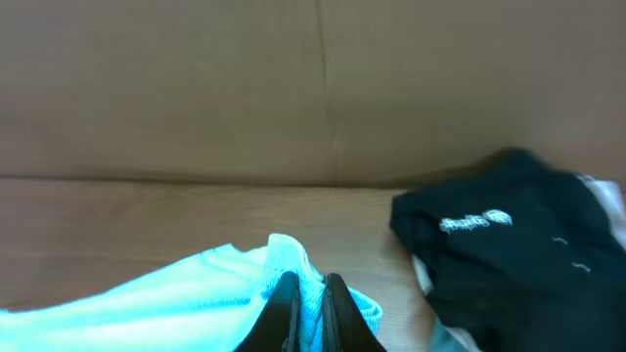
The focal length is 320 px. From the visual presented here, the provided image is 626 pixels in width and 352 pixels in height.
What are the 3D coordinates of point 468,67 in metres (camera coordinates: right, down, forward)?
(0.173, -0.117, 0.346)

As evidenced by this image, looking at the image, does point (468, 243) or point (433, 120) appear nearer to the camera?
point (468, 243)

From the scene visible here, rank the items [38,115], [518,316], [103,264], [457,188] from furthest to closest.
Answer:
1. [103,264]
2. [38,115]
3. [457,188]
4. [518,316]

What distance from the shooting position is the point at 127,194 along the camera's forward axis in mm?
656

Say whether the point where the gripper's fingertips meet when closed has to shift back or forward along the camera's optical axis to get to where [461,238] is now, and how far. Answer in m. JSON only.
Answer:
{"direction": "forward", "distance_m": 0.241}

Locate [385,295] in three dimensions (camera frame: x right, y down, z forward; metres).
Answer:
(0.112, 0.179, 0.467)

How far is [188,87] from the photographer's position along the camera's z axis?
1.358ft

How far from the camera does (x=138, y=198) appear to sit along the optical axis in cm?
64.7

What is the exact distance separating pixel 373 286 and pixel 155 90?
0.418m

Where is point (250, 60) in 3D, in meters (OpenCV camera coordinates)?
(-0.068, -0.132, 0.366)

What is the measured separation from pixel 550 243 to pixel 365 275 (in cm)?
24.4

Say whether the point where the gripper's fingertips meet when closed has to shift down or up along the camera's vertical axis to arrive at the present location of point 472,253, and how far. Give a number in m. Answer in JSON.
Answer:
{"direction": "down", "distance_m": 0.047}

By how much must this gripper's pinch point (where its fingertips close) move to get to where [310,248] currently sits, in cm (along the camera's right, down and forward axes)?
(0.1, 8.8, 43.3)

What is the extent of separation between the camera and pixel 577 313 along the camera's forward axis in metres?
0.305

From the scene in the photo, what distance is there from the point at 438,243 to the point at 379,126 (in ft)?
0.577

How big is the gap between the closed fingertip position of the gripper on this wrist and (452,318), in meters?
0.309

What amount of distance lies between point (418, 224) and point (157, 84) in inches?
14.99

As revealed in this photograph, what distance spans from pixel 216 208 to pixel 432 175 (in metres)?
0.395

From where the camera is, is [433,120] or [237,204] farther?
[237,204]

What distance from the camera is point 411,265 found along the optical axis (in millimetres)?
488

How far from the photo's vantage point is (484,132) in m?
0.431

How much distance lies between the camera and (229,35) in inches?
13.40

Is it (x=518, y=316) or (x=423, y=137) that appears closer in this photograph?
(x=518, y=316)

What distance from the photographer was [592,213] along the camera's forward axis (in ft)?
1.146

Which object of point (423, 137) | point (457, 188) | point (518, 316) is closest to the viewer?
point (518, 316)

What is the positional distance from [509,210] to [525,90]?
0.462 ft

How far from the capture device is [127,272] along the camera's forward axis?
0.548 metres
